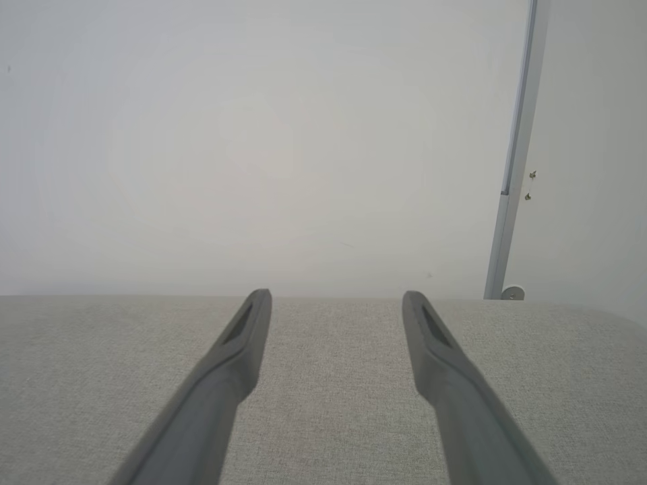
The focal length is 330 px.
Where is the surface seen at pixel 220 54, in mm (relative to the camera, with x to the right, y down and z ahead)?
(-156, -285, 528)

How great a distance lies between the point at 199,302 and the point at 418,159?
1.332ft

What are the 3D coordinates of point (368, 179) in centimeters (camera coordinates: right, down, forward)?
(7.4, -10.4, 56.2)

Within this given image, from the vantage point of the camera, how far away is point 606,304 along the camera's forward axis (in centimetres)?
63.1

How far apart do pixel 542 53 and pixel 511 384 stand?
0.487 metres

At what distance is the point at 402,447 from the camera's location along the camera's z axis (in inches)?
9.14

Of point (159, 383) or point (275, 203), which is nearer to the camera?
point (159, 383)

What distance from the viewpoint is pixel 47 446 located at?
24.7 centimetres

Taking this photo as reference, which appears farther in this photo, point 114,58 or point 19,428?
point 114,58

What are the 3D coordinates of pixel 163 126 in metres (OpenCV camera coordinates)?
(-0.260, -0.188, 0.562)

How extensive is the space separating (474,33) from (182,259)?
0.600 meters

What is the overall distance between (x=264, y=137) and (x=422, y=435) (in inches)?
18.74

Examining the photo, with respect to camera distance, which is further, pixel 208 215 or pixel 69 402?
pixel 208 215

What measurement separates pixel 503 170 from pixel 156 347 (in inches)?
22.31

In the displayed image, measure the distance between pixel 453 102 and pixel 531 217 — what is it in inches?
9.96

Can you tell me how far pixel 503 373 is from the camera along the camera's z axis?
0.302m

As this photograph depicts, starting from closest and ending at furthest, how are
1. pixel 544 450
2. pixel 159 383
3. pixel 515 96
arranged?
pixel 544 450
pixel 159 383
pixel 515 96

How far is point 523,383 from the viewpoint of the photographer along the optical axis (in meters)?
0.288

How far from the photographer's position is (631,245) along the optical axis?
58.8 cm

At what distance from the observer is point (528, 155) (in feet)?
1.816

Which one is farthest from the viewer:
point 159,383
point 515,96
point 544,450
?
point 515,96

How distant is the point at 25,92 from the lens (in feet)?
1.832

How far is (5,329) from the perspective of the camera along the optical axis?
0.440m
